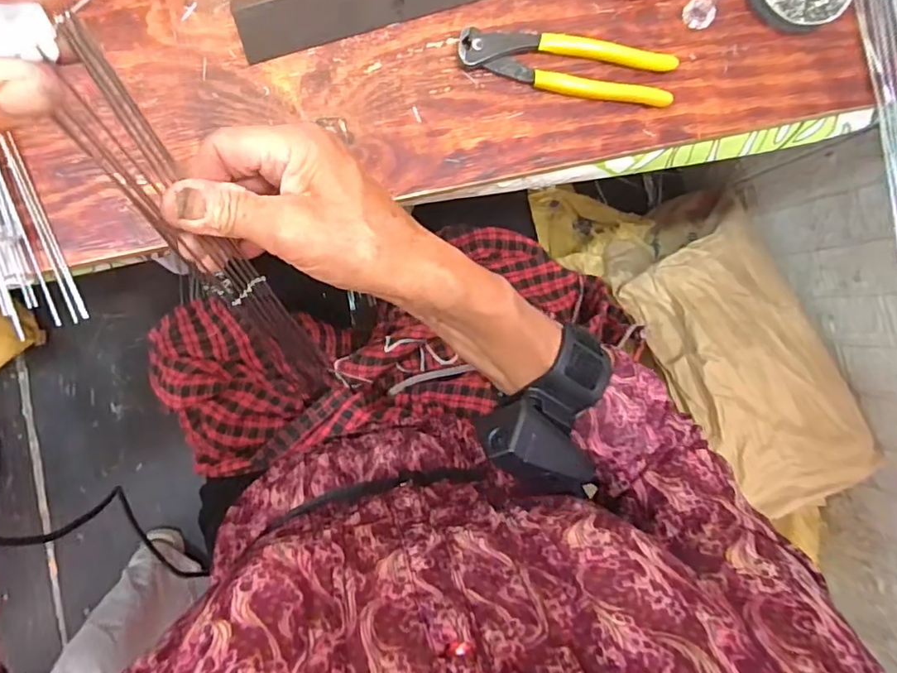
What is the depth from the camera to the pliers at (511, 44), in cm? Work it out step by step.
Edge pixels: (459, 36), (677, 67)
Real size across the line of sight ~ 16.7 cm
Size in pixels = sqrt((677 - 459)**2 + (67 - 36)**2) = 220 px
Focal length ~ 550 px
Depth = focal length * real size / size in pixels = 550 * 16.7 / 220 = 41.8 cm
